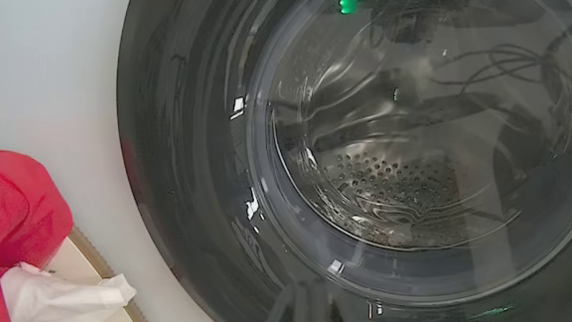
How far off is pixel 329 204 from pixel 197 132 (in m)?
0.134

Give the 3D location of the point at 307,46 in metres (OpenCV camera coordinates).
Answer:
(0.017, -0.088, 0.388)

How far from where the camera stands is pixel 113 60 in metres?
0.402

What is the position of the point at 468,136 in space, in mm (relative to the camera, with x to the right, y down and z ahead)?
(149, -19, 391)

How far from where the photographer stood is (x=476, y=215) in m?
0.407

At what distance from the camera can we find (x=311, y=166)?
1.408ft

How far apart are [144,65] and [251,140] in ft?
0.339

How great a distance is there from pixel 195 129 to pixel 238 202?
0.227 feet

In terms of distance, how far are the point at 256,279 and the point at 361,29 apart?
22.1 cm

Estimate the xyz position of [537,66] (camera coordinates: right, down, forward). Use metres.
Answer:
(0.187, -0.070, 0.354)

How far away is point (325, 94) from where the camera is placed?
40.5 cm

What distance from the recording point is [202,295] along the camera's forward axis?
425 mm

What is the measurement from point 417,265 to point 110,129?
0.970 feet

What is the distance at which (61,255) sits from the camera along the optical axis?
44.6 cm

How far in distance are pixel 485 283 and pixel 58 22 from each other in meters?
0.411

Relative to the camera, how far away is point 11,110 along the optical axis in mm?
443

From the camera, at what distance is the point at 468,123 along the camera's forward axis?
38.7 centimetres

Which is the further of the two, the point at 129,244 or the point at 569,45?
the point at 129,244

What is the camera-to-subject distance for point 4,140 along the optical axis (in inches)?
18.03
